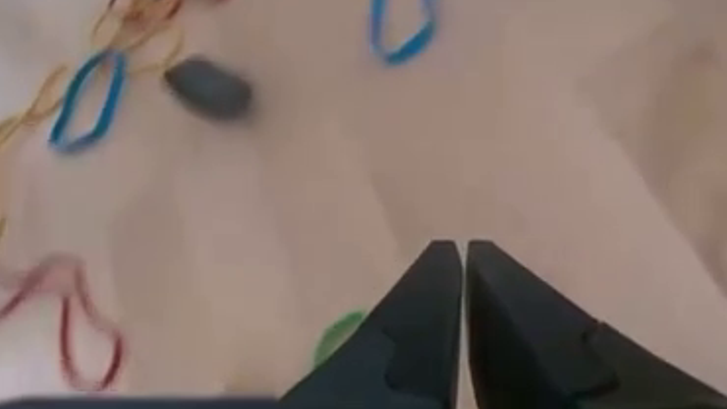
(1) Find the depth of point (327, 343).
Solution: Around 0.257 meters.
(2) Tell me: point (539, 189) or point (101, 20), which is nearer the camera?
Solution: Point (539, 189) is in front.
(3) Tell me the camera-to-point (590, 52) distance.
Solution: It's 0.248 meters away.
